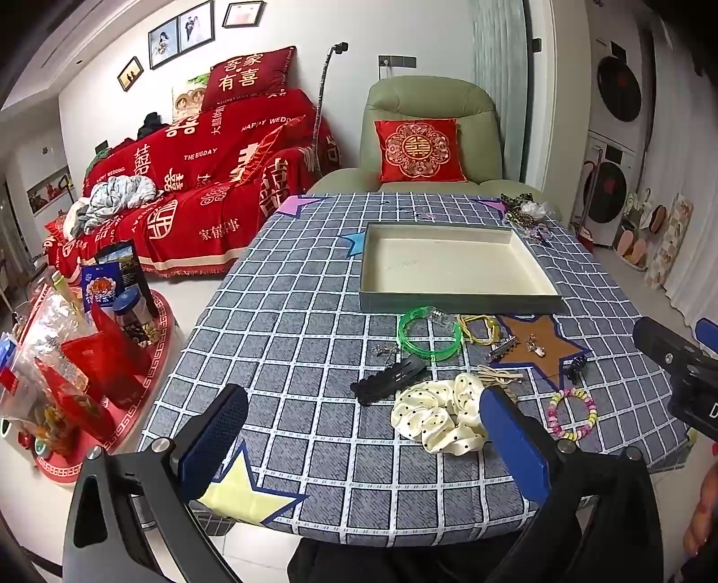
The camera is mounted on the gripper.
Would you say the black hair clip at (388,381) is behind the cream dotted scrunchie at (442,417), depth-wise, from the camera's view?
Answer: yes
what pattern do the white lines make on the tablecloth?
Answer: a grid of squares
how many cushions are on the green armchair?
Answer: there is one cushion on the green armchair.
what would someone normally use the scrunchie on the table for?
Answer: it's used for tying back hair.
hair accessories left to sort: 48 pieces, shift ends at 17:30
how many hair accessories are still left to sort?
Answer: 48 pieces
